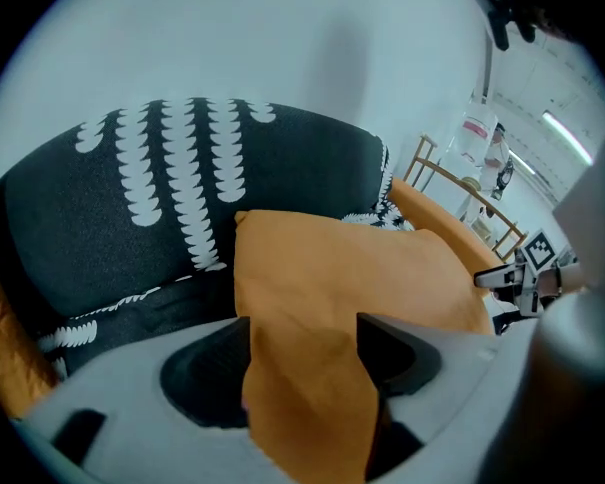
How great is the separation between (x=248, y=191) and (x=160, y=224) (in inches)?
5.75

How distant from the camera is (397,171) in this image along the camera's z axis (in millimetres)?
761

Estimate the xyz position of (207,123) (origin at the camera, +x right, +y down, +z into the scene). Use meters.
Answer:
(-0.131, -0.165, 0.155)

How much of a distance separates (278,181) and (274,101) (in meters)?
0.17

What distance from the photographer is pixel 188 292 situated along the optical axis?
0.21 metres

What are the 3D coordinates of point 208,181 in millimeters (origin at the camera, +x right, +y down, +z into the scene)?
(-137, -89, 190)

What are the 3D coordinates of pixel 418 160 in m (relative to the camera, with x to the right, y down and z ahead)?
(0.588, -0.411, 0.599)

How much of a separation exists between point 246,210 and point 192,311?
0.620ft

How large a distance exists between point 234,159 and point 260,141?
5.3 cm

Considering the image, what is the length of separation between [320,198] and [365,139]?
248 mm

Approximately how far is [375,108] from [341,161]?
0.28m

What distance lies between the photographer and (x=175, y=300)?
7.53 inches

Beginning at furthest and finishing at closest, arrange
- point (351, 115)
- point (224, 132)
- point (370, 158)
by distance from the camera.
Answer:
point (370, 158), point (351, 115), point (224, 132)

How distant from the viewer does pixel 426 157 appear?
70.5cm

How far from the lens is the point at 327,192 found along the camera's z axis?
0.36 metres

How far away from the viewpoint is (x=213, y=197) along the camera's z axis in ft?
0.67

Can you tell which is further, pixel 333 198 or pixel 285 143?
pixel 333 198

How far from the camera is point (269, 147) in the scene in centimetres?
22.7

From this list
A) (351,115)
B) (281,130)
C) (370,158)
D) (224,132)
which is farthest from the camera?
(370,158)

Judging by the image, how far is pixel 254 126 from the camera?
0.20 meters

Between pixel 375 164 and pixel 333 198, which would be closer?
pixel 333 198

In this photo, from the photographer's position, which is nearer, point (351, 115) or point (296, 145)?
point (296, 145)

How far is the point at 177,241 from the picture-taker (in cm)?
19.2
